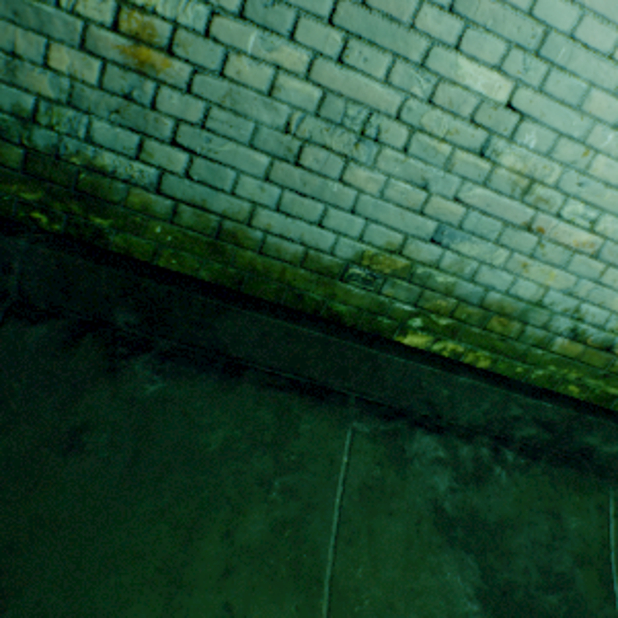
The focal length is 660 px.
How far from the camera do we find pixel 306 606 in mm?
2202

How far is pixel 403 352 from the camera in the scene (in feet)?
8.49

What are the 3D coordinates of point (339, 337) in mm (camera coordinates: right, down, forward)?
(130, 104, 2508)

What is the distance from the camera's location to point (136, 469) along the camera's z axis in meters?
2.27

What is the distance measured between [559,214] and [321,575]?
1511 mm

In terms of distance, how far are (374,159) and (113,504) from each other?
138 cm

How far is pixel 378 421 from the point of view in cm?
259

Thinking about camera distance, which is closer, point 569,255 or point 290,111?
point 290,111

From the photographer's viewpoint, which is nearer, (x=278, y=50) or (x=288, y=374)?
(x=278, y=50)

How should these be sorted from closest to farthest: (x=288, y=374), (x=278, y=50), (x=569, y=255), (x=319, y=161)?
1. (x=278, y=50)
2. (x=319, y=161)
3. (x=569, y=255)
4. (x=288, y=374)

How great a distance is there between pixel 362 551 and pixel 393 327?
0.83m

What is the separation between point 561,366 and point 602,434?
389 mm

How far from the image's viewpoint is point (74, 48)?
202cm

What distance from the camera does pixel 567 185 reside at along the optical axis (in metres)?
2.21

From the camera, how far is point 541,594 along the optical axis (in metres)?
2.49

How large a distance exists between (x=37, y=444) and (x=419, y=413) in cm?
138

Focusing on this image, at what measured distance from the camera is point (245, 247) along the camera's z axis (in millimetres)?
2401

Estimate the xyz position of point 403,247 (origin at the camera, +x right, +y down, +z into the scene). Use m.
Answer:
(0.36, -0.23, 2.38)

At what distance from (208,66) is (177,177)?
1.28 ft

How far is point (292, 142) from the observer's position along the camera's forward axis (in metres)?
2.16

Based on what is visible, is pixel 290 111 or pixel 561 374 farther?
pixel 561 374

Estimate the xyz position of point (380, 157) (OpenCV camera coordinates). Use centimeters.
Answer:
(25, -52, 218)

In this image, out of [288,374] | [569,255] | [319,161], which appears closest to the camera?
[319,161]
